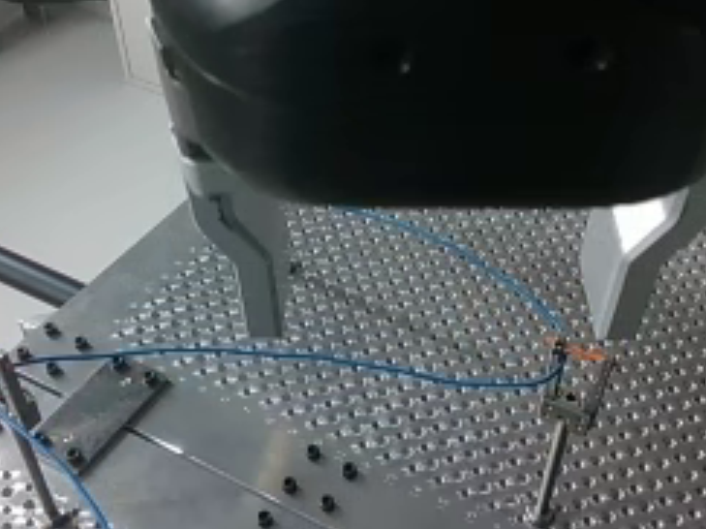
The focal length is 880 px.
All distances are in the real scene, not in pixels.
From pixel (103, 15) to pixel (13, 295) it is 110.8 centimetres.
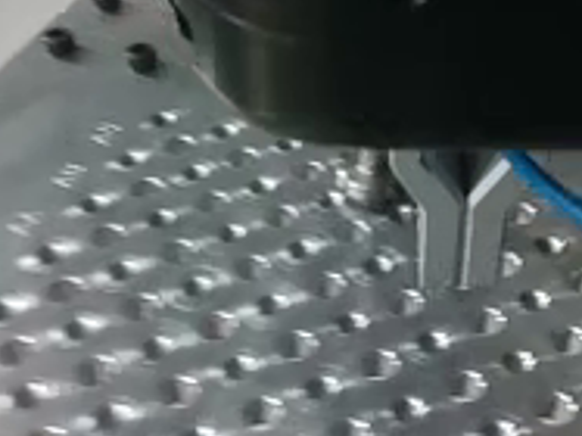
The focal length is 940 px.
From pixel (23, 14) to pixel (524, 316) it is 162.8 centimetres.
